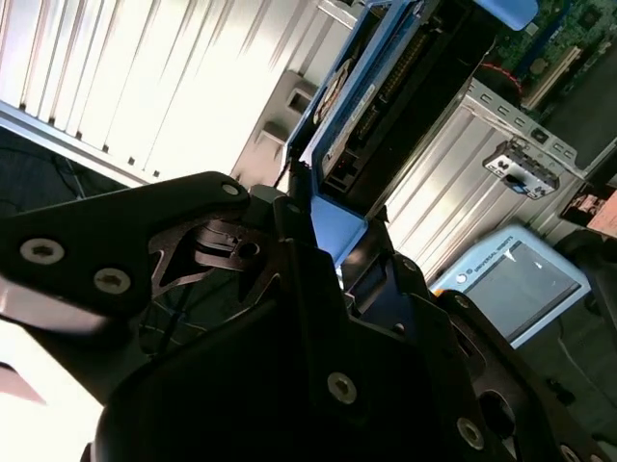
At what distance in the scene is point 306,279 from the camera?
85mm

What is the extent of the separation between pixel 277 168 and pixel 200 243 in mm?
474

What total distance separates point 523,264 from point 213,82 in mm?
556

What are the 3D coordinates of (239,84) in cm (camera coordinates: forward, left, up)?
(51.8, 9.2, 19.8)

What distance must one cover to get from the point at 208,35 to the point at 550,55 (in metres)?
0.44

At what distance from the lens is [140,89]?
52.0cm

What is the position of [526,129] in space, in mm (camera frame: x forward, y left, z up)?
(377, -219, 100)

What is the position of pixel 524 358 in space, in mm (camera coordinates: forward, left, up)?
(1856, -1071, -637)

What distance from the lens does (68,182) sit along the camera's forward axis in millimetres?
1440

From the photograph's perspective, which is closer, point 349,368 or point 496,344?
point 349,368

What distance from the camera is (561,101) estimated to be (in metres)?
0.51

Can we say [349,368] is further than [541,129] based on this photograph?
No

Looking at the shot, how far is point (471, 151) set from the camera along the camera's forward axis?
1.857 feet

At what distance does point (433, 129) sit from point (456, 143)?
0.48 meters

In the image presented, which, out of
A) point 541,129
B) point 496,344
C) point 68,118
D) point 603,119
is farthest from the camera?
point 68,118

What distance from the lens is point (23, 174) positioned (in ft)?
4.67

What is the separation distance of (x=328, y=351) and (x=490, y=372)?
0.06 m

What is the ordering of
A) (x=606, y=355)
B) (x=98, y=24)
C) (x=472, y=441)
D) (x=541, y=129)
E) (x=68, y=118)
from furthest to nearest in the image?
(x=606, y=355), (x=68, y=118), (x=98, y=24), (x=541, y=129), (x=472, y=441)

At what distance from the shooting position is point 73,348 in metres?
0.06

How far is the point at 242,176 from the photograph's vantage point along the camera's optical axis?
0.57 metres

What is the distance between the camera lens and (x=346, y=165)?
0.13 metres

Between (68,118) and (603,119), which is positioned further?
(68,118)
